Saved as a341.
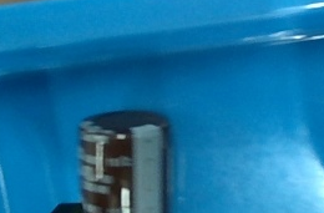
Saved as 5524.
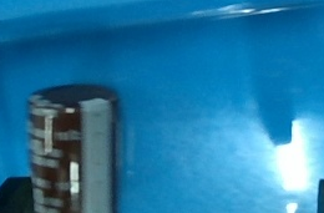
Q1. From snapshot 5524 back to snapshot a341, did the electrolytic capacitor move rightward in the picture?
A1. yes

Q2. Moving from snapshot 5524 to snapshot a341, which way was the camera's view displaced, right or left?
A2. left

